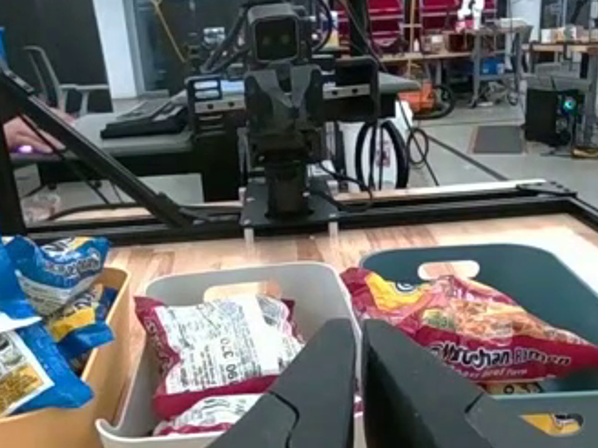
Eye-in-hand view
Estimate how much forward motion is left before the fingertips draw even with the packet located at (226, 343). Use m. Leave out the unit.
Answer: 0.214
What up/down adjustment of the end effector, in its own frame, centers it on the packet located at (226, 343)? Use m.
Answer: 0.121 down
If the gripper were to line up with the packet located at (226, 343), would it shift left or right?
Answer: left
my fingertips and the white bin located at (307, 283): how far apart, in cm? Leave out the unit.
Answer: 36.0
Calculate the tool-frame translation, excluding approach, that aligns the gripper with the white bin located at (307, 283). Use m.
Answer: 0.008 left / 0.136 down
